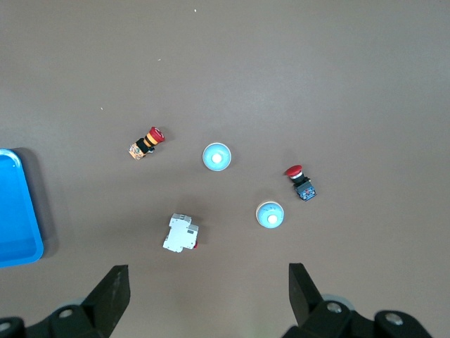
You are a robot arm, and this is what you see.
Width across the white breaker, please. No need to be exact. 6 centimeters.
